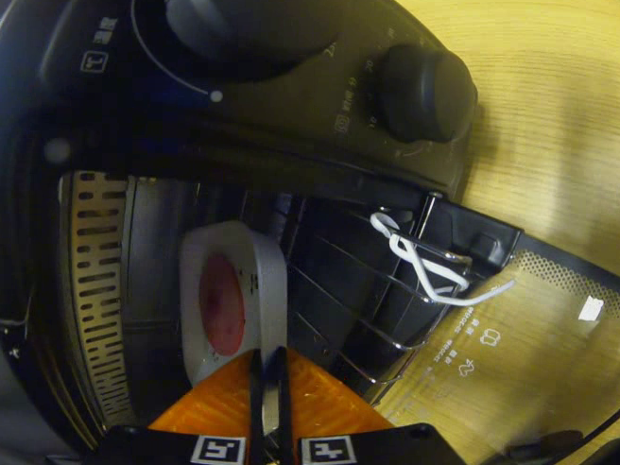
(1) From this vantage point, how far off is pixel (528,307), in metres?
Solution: 0.108 metres
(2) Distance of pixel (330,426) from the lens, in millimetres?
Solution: 75 millimetres
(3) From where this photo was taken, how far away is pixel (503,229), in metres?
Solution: 0.099 metres
